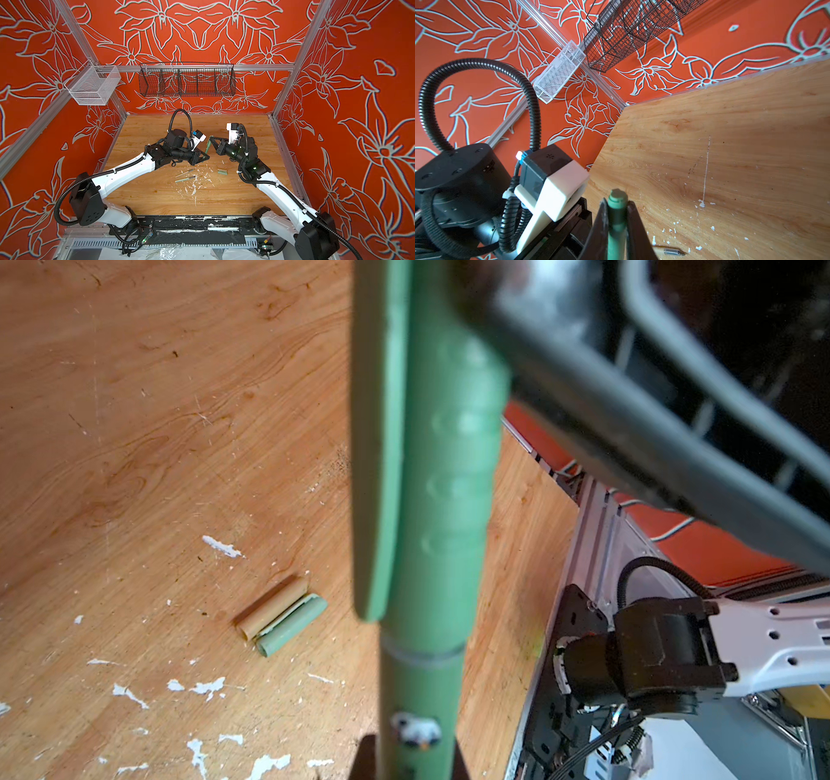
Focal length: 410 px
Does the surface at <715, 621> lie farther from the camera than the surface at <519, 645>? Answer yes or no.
No
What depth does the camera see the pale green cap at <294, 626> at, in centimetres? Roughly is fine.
~30 cm
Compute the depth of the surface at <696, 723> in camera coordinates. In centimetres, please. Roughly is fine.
~55 cm
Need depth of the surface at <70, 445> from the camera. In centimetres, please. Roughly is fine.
~27 cm
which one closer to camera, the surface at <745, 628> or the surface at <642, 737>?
The surface at <745, 628>
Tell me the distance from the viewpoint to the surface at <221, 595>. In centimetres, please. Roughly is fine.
~29 cm
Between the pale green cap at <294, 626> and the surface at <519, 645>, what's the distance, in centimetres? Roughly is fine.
~24 cm
